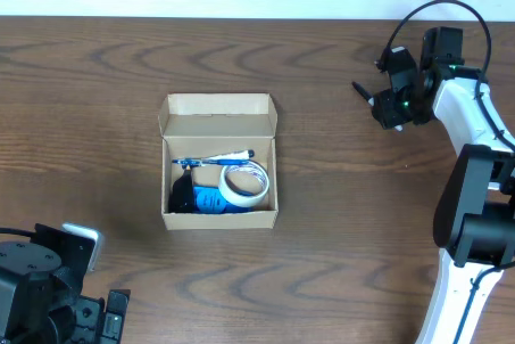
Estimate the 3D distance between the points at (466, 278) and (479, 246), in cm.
4.4
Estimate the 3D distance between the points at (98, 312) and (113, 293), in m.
0.030
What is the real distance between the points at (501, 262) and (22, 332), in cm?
51.4
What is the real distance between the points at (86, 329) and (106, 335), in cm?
2.8
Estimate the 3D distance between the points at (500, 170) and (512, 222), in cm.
6.1
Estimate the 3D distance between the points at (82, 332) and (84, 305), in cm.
2.9
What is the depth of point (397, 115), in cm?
91.5
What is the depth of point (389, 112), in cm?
91.2
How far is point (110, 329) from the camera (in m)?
0.546
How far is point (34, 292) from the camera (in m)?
0.417
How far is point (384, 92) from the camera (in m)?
0.909
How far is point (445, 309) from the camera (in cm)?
63.6
